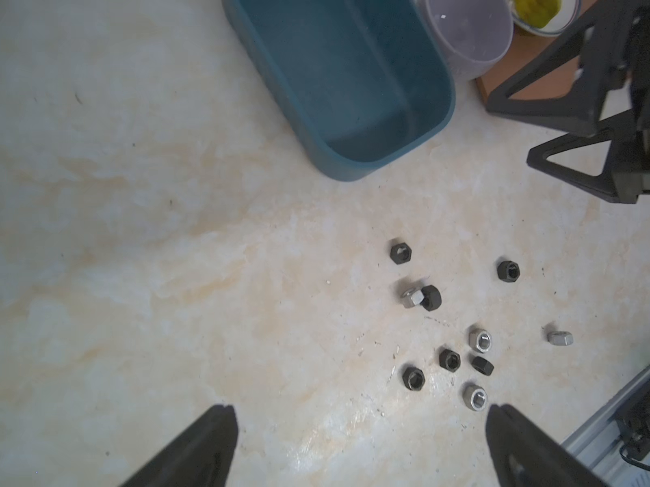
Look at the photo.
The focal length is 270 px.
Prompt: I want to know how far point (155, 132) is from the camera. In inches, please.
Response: Roughly 10.5in

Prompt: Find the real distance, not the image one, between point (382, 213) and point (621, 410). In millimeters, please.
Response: Roughly 433mm

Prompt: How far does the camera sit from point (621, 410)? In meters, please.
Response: Roughly 0.331m

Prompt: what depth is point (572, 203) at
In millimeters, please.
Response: Roughly 367mm

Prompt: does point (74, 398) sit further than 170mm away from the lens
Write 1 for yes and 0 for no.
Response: 1

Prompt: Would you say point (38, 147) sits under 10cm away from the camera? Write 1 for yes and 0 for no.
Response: 0

